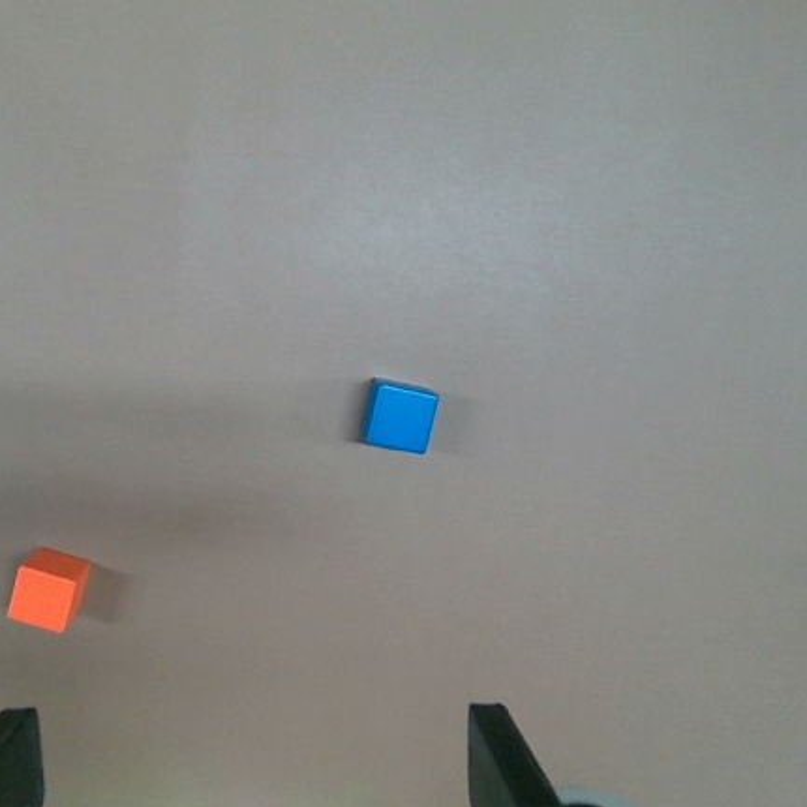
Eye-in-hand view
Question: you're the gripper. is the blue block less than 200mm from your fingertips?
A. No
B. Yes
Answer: A.

